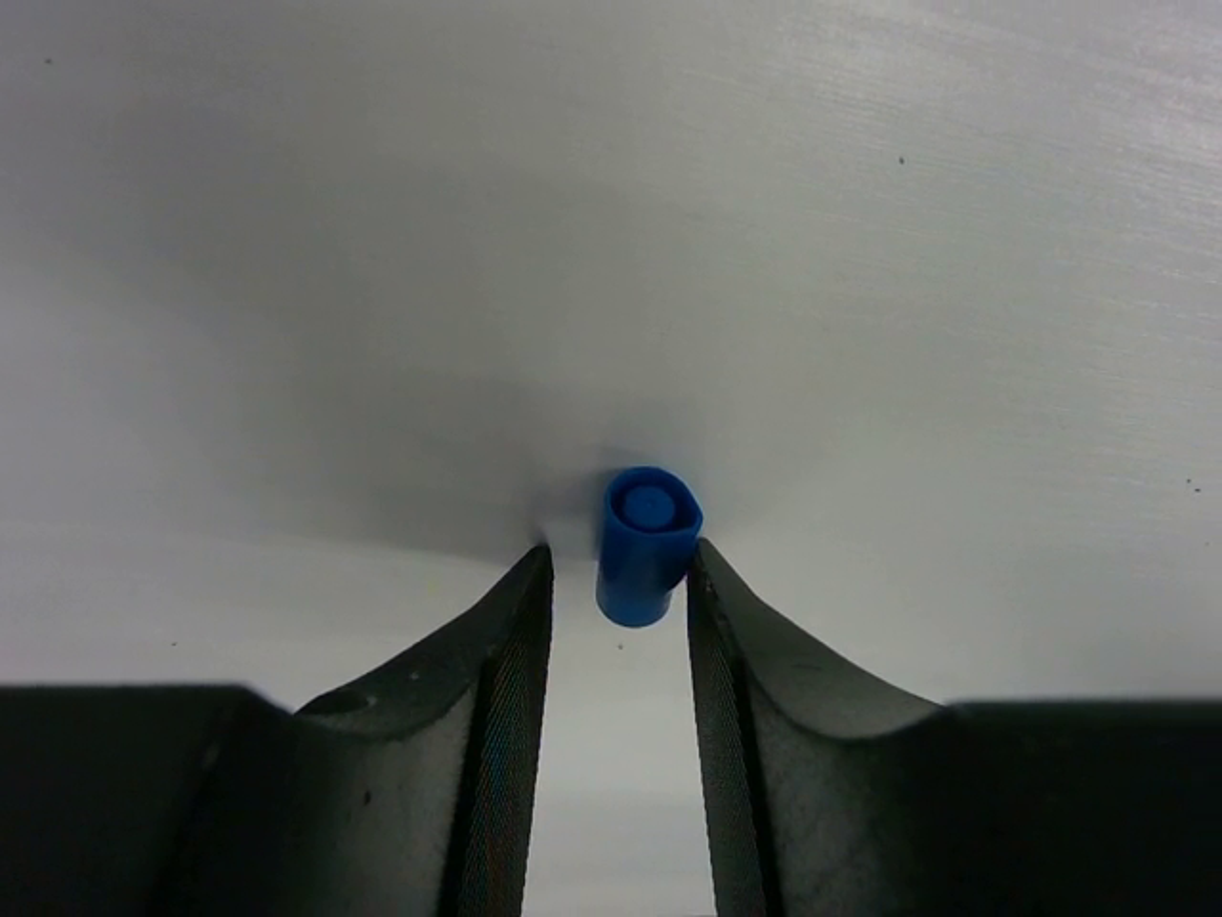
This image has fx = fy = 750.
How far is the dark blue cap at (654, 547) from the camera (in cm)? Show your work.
Physical span ≈ 1.7 cm
Edge pixels: (600, 543), (693, 551)
Span in the image = √((693 - 600)² + (551 - 543)²) = 93 px
Depth = focal length × physical span / span in the image = 750 × 1.7 / 93 = 13.7 cm
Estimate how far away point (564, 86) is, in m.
0.079
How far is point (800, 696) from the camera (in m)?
0.075
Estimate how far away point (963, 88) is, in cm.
8.2
